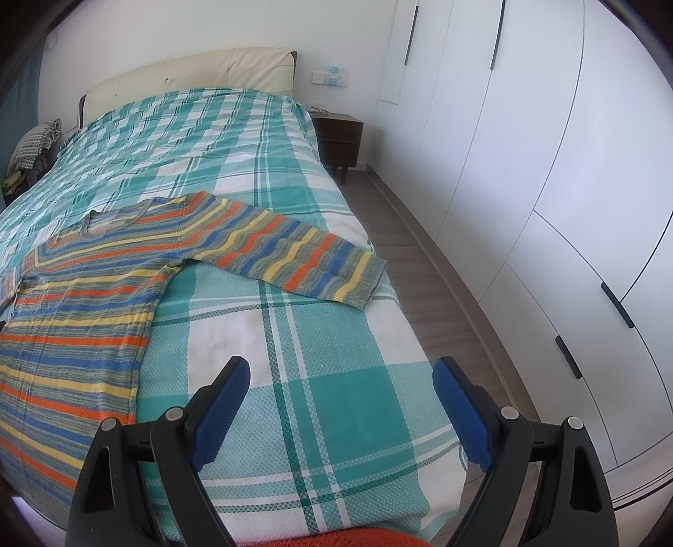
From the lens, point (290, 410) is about 181 millimeters away.
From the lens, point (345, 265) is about 306 millimeters away.
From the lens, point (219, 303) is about 243 millimeters away.
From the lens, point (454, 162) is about 943 millimeters away.
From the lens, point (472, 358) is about 828 millimeters away.
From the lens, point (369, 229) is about 1312 millimeters away.
